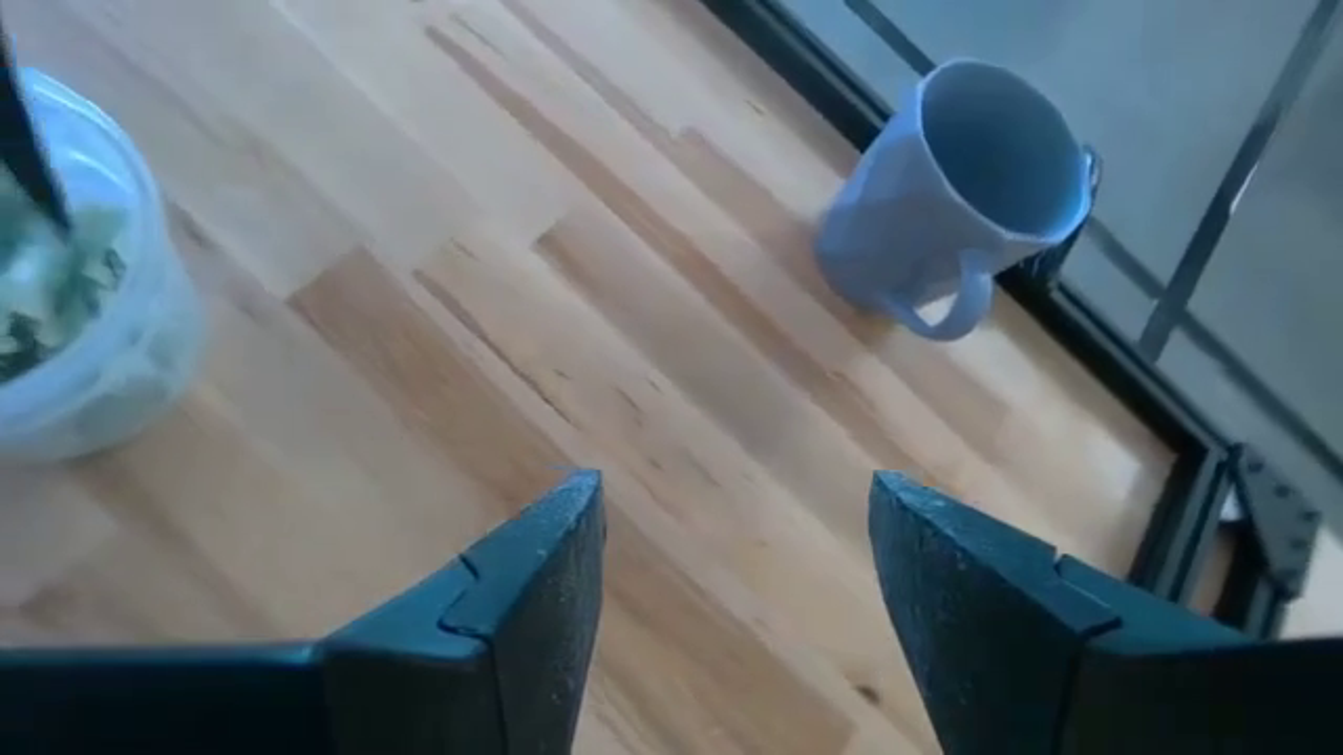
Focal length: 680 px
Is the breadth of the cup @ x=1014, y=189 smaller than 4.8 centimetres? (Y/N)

N

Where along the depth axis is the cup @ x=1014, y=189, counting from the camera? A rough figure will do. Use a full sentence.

The distance between the lens and the cup @ x=1014, y=189 is 32 centimetres.

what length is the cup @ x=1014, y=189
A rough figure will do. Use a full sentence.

The longest side of the cup @ x=1014, y=189 is approximately 12 centimetres.

